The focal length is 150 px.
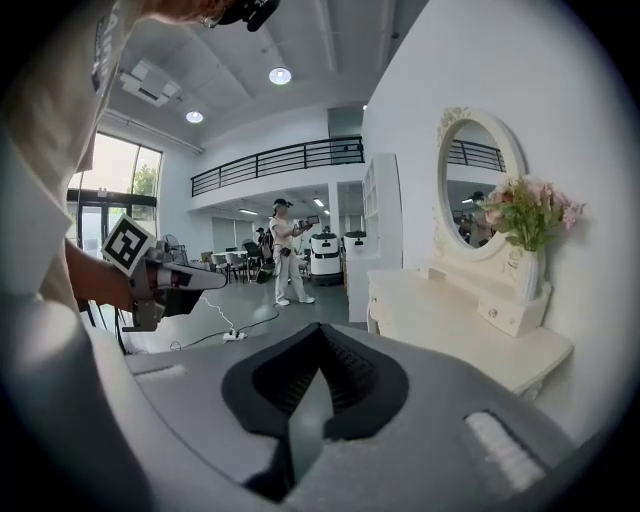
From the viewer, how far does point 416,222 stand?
107.5cm

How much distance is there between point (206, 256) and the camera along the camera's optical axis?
4.58 meters

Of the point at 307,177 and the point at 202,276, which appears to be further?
the point at 307,177

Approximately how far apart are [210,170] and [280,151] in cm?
249.1

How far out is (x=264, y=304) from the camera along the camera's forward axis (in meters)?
2.20

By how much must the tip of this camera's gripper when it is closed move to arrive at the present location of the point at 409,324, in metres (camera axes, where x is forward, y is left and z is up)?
(0.268, -0.265, -0.156)

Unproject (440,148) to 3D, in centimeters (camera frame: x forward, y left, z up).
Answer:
(56.3, -61.8, 53.0)

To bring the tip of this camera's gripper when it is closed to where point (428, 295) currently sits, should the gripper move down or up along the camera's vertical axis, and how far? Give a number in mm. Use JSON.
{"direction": "down", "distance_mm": 127}

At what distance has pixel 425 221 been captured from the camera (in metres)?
0.92

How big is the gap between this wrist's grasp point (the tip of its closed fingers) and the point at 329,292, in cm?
251.7

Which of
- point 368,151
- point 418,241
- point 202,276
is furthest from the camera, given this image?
point 368,151

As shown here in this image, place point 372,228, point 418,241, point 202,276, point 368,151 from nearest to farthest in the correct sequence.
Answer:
point 202,276 < point 418,241 < point 372,228 < point 368,151

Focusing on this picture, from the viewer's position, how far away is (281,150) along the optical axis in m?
3.31

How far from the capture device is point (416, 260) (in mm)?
1115

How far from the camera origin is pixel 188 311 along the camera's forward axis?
0.21 meters

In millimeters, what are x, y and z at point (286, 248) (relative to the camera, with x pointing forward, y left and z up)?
(2096, 470, 47)

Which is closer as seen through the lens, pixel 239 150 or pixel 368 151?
pixel 368 151

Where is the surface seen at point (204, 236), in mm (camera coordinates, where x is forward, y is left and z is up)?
(4757, 4226, 562)

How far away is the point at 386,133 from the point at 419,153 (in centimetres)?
86.8

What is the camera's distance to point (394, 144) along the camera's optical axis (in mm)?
1243

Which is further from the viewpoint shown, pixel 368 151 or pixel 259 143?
pixel 259 143

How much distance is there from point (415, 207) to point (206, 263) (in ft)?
18.77

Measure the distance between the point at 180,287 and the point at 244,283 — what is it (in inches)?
142.22

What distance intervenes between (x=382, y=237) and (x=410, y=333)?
4.029 ft

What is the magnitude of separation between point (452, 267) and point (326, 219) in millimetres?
4580

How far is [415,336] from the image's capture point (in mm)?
319

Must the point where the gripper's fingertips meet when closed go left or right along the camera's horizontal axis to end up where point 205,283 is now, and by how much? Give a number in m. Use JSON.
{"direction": "left", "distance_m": 0.166}
